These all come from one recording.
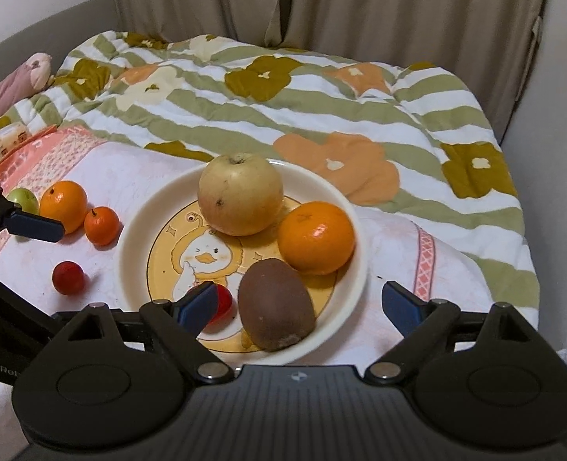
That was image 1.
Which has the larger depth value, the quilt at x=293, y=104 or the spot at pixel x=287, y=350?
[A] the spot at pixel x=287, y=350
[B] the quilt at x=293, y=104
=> [B] the quilt at x=293, y=104
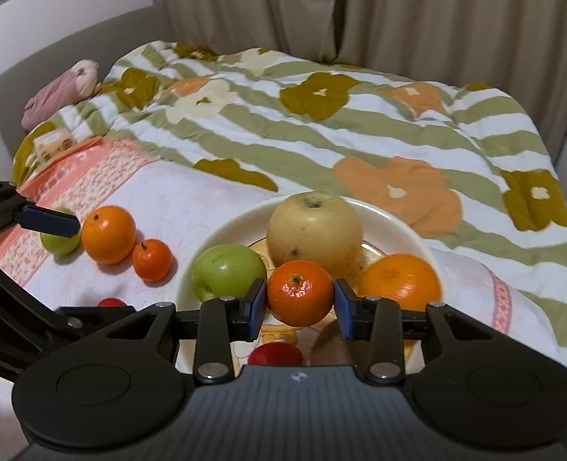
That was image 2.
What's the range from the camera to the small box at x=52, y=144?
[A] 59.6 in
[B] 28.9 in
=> [B] 28.9 in
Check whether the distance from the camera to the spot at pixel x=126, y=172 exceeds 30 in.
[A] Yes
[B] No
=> [B] No
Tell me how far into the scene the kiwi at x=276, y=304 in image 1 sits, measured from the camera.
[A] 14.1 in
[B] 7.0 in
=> [B] 7.0 in
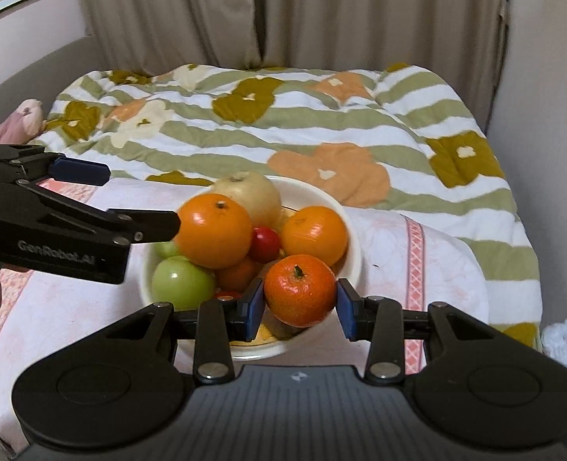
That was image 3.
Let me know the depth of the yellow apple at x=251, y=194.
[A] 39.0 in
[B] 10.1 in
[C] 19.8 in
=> [B] 10.1 in
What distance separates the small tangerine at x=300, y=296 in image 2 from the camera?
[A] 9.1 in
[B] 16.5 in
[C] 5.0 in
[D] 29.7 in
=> [C] 5.0 in
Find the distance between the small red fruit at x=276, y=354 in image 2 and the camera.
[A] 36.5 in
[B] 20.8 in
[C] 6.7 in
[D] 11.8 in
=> [C] 6.7 in
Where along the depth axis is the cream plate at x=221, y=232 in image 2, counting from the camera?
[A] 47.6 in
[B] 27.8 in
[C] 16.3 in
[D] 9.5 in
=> [D] 9.5 in
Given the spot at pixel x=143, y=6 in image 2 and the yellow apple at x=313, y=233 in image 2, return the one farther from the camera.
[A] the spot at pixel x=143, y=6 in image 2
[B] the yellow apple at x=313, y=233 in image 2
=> [A] the spot at pixel x=143, y=6 in image 2
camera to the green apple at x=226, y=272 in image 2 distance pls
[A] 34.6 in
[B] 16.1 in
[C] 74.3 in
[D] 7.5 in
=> [D] 7.5 in
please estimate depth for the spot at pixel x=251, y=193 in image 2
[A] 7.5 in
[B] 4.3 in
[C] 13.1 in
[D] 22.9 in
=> [C] 13.1 in
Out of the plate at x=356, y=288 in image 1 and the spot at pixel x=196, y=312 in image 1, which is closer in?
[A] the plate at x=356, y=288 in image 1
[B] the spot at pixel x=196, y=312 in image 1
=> [B] the spot at pixel x=196, y=312 in image 1
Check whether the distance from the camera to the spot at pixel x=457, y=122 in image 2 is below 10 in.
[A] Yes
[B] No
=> [B] No
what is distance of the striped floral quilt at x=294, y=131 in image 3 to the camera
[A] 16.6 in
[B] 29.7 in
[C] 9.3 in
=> [B] 29.7 in
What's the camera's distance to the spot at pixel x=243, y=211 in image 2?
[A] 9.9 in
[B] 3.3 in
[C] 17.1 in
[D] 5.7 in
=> [A] 9.9 in
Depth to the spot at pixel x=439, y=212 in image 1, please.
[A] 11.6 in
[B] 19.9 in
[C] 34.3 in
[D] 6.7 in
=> [B] 19.9 in
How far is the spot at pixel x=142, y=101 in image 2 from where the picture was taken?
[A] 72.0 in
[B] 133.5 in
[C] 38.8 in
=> [C] 38.8 in
